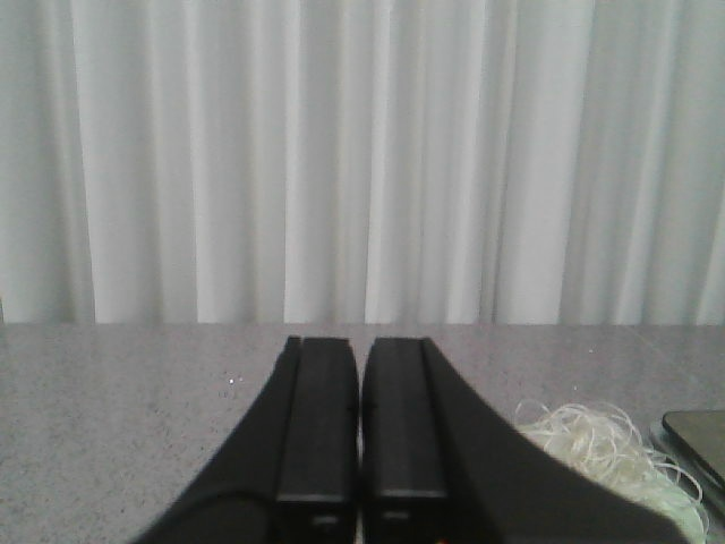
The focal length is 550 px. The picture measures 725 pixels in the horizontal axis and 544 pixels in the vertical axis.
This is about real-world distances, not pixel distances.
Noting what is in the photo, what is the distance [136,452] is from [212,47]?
0.509 m

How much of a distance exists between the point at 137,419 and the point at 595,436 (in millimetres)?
456

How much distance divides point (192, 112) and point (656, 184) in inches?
26.75

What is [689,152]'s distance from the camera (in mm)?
830

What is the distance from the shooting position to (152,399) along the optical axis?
642 millimetres

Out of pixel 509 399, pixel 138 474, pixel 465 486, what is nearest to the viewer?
pixel 465 486

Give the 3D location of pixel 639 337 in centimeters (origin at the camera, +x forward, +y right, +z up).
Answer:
(84.2, 41.5, -13.6)

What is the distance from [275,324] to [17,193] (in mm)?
410

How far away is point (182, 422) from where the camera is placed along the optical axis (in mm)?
597

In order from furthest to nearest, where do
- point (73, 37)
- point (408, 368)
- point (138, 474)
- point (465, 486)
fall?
point (73, 37)
point (138, 474)
point (408, 368)
point (465, 486)

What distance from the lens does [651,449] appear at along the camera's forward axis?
549mm

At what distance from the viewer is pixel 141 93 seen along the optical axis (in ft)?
2.530

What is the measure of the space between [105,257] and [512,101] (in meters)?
0.634

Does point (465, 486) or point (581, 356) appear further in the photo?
point (581, 356)

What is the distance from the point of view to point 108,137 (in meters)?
0.772

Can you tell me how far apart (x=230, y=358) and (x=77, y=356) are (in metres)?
0.203

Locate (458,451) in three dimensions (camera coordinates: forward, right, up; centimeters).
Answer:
(7.4, 1.3, -2.7)

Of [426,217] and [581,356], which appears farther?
[426,217]

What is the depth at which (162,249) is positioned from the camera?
0.839 meters

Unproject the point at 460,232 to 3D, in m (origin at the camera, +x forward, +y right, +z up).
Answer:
(0.835, 0.146, 0.021)

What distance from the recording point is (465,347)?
0.786 m

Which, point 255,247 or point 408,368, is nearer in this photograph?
point 408,368

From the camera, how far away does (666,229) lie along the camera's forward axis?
86.1 centimetres
